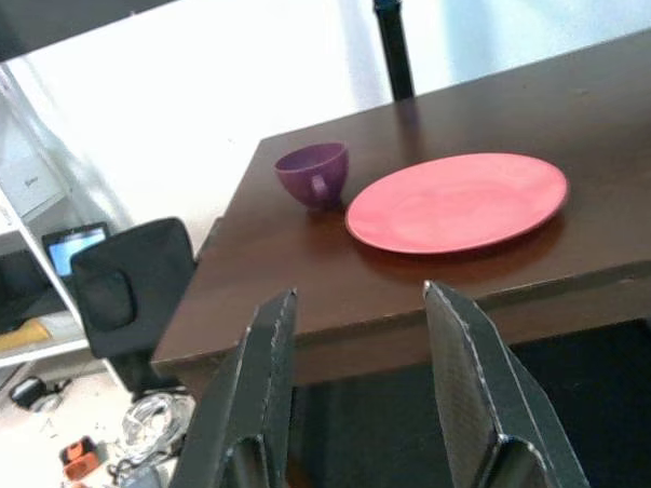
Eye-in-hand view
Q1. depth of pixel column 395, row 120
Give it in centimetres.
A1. ~79.2 cm.

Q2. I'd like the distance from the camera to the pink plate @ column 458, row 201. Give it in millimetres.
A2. ~467 mm.

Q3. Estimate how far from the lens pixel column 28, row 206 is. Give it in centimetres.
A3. ~122.6 cm.

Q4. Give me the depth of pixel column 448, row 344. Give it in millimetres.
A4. ~89 mm.

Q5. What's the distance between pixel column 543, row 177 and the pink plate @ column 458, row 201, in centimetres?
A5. ~8.5 cm.

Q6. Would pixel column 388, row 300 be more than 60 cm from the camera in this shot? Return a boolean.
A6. False

